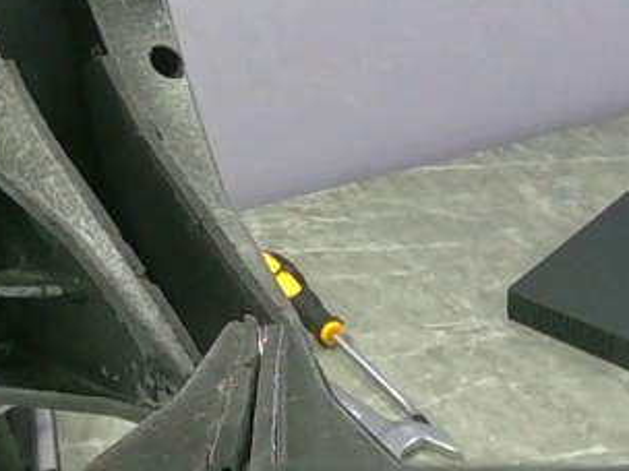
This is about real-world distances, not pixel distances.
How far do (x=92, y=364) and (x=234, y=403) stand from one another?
3.19 inches

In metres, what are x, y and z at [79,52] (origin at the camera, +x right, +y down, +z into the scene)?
(-0.052, -0.040, 0.196)

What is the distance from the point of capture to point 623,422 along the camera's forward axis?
0.515 m

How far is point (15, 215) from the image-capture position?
0.627ft

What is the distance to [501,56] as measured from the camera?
809mm

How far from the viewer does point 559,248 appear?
0.627m

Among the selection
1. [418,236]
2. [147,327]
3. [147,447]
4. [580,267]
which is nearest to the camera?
[147,447]

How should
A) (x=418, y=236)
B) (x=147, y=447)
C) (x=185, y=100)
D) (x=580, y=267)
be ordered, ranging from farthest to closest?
(x=418, y=236) → (x=580, y=267) → (x=185, y=100) → (x=147, y=447)

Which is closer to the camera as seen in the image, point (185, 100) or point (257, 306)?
point (257, 306)

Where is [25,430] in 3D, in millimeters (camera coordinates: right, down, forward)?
(-174, 118, 537)

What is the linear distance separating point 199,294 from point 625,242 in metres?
0.511

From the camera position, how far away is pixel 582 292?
58.5 cm

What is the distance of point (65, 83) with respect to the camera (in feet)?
0.640

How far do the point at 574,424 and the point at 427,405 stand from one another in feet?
0.281

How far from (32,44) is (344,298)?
1.538 feet

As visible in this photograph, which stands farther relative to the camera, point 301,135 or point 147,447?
point 301,135

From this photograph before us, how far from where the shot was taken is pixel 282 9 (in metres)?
0.719

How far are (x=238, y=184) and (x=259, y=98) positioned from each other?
0.265 ft

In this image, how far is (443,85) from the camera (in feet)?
2.636

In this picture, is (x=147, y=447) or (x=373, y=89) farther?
(x=373, y=89)

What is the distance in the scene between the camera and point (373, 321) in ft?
2.034

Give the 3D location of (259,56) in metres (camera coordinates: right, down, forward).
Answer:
(-0.045, -0.146, 0.732)

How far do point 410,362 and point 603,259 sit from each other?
0.153 metres
